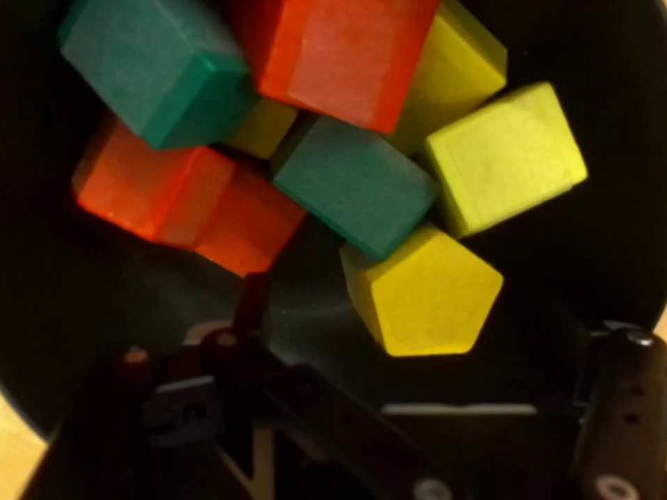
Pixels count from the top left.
the yellow cube at pixel [508, 160] to pixel [632, 56] dist - 32 mm
camera range to the yellow cube at pixel [508, 160] - 127 mm
camera depth of the yellow pentagonal block at pixel [438, 299] - 138 mm
excess range of pixel [207, 144] relative to pixel [632, 56] - 33 mm
depth separation the larger green block at pixel [160, 69] to pixel [335, 173] - 22 mm
